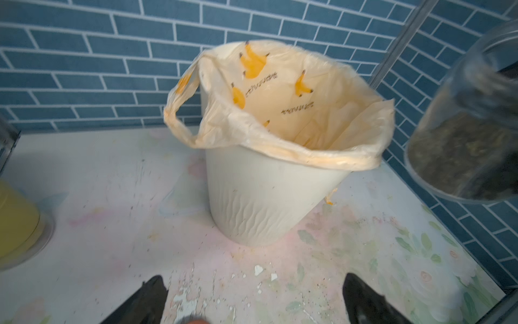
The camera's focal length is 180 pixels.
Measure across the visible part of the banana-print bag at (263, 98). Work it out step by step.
True size ~ 27.4 cm
Edges: (176, 85), (393, 119)
Apparent size = sqrt((393 - 176)**2 + (119 - 85)**2) = 220 px
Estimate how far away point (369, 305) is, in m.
0.073
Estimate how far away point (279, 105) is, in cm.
40.7
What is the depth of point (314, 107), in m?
0.368
